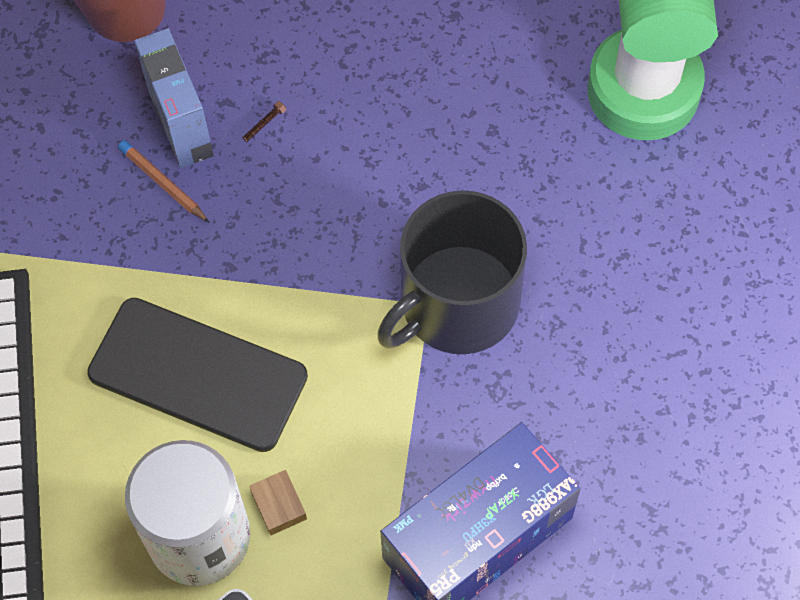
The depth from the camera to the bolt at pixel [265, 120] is 1.37m.
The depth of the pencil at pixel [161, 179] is 1.34m.
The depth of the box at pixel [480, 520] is 1.16m.
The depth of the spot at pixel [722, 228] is 1.33m.
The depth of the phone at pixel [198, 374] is 1.28m.
